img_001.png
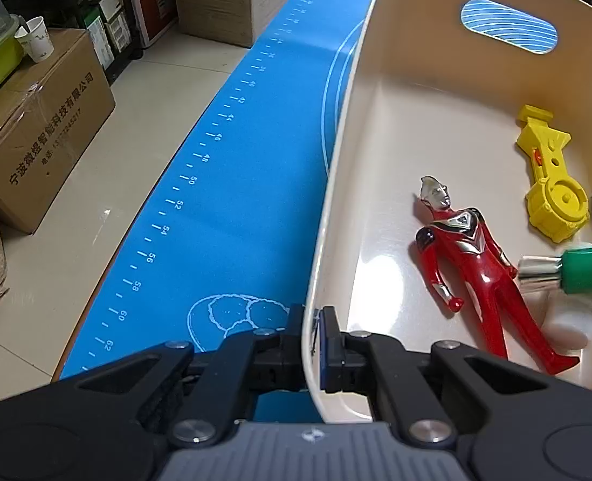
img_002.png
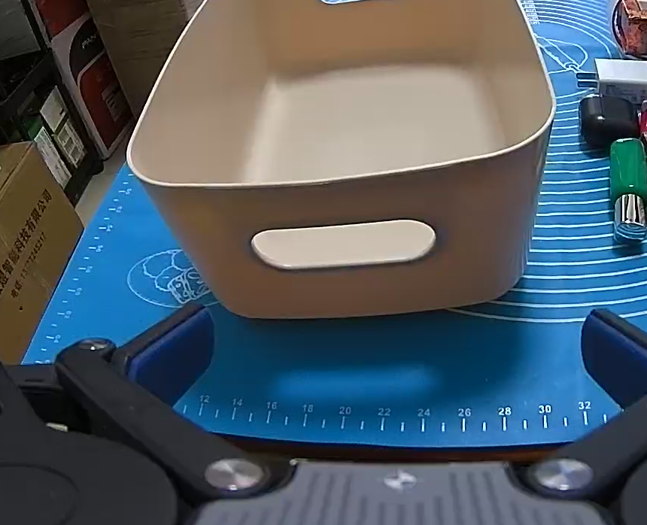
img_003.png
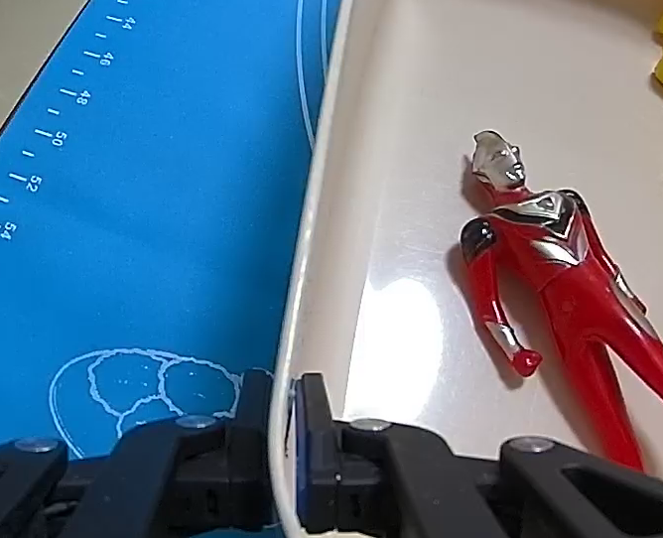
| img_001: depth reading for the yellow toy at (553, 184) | 24 cm. |
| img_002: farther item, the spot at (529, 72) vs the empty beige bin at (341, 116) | The empty beige bin at (341, 116). |
